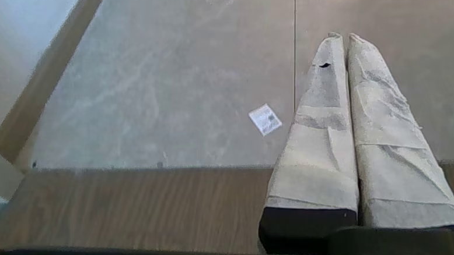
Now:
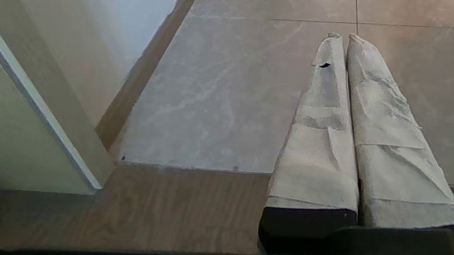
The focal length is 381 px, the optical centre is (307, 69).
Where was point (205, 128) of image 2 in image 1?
[126, 123]
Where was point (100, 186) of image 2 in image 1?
[6, 199]
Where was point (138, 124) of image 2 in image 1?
[50, 124]
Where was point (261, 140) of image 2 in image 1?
[188, 131]
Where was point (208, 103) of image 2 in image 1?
[130, 94]
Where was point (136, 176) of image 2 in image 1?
[49, 184]
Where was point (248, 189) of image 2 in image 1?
[174, 187]
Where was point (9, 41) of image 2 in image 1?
out of view
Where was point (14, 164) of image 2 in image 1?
out of view
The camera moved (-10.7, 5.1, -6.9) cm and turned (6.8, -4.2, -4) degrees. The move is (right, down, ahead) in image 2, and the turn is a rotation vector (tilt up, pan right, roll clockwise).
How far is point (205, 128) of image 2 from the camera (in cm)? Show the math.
In image 1: (126, 123)
Lens distortion: small
Corrected for the turn = (126, 123) rotated by (-6.8, 4.2, 4) degrees = (151, 156)
Disparity in x = 151 − 205 = -54 px
Pixels from centre = 151 − 307 = -156 px
Depth = (focal length × move right − pixels from centre × move ahead) ÷ disparity = (381 × (-10.7) − (-156) × (-6.9)) ÷ (-54) = (-4076.7 − 1076.4) ÷ (-54) = -5153.1 ÷ (-54) = 95.4 cm
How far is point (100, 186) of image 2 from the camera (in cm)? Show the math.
In image 1: (6, 199)
Lens distortion: small
Corrected for the turn = (6, 199) rotated by (-6.8, 4.2, 4) degrees = (27, 222)
Disparity in x = 27 − 100 = -73 px
Pixels from centre = 27 − 307 = -280 px
Depth = (focal length × move right − pixels from centre × move ahead) ÷ disparity = (381 × (-10.7) − (-280) × (-6.9)) ÷ (-73) = (-4076.7 − 1932) ÷ (-73) = -6008.7 ÷ (-73) = 82.3 cm
